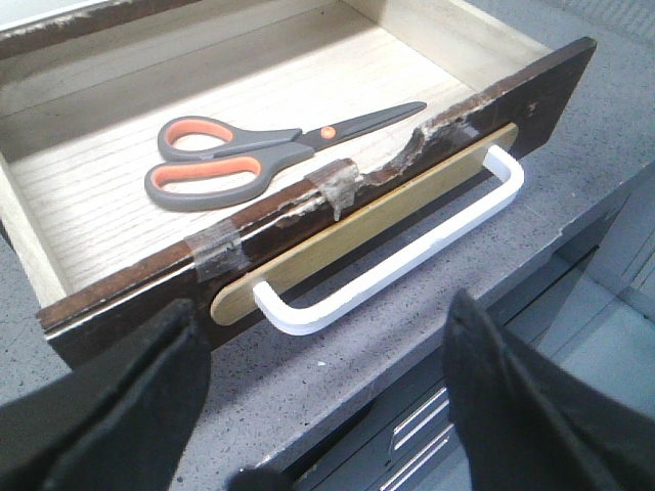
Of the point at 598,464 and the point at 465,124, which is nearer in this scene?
the point at 598,464

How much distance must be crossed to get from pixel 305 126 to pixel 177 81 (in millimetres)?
105

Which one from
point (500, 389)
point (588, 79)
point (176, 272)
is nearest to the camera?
point (500, 389)

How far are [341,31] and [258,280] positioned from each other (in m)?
0.272

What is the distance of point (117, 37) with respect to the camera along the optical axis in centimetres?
35.9

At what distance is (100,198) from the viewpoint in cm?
29.6

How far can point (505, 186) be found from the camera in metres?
0.268

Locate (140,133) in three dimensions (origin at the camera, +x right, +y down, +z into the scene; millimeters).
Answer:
(-124, -59, 333)

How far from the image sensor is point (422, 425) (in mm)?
624

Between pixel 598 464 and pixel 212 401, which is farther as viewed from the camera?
pixel 212 401

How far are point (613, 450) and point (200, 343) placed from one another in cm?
7.6

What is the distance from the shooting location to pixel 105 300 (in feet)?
0.577

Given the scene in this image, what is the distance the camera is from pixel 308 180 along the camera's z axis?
0.214 metres

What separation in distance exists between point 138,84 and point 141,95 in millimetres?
14

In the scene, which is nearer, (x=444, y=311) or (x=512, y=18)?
(x=444, y=311)

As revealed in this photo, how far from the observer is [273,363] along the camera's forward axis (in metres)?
0.357

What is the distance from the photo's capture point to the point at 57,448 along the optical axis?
0.064 meters

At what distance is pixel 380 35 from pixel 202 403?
0.366 meters

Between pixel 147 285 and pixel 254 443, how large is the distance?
183 millimetres

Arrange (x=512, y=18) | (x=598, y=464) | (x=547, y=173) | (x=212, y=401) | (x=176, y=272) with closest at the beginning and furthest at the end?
(x=598, y=464) → (x=176, y=272) → (x=212, y=401) → (x=547, y=173) → (x=512, y=18)

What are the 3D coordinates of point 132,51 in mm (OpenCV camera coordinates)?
(-143, -125, 368)

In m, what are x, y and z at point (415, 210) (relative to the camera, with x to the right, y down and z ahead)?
(0.047, -0.007, 0.273)

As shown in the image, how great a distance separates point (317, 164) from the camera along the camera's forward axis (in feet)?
1.048
